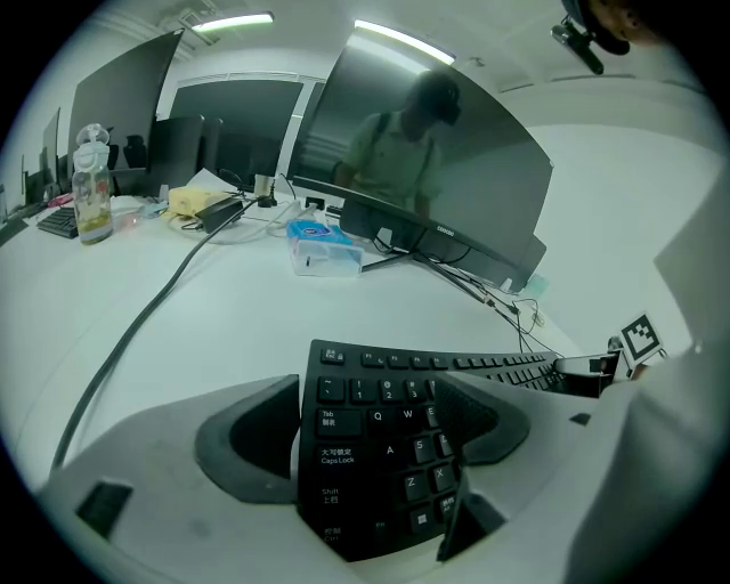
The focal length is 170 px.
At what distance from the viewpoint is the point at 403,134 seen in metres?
0.230

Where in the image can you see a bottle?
[91, 181]

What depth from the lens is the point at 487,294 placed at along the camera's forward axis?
0.453 m

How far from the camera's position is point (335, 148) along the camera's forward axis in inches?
8.97

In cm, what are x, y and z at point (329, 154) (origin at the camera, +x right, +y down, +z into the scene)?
(-6.4, -22.0, 23.0)

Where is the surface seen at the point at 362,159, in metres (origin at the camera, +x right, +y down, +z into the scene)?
(-0.011, -0.218, 0.243)

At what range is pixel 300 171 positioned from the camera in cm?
23.4

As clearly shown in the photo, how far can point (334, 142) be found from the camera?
0.729ft

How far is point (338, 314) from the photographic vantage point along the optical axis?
18.8cm

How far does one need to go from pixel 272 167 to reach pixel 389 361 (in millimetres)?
678

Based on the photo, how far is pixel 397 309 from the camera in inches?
9.25

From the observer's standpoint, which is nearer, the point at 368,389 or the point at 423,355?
the point at 368,389

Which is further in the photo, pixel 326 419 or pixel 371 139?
pixel 371 139

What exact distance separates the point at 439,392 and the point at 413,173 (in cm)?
32.4

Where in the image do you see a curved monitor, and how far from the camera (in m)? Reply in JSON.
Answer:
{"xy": [435, 172], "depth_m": 0.270}

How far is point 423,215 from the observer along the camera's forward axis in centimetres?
30.5

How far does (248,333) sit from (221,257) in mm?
151

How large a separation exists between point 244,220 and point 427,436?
474 mm

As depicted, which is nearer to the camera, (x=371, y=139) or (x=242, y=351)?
(x=242, y=351)
